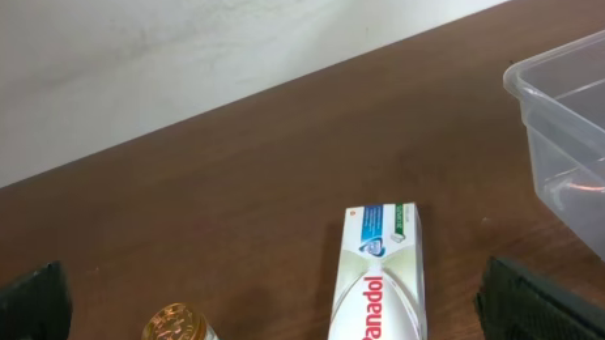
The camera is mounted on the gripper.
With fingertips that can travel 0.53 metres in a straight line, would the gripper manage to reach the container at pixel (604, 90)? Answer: yes
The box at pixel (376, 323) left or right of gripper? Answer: right
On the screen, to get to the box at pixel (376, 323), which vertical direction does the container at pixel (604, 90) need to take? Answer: down
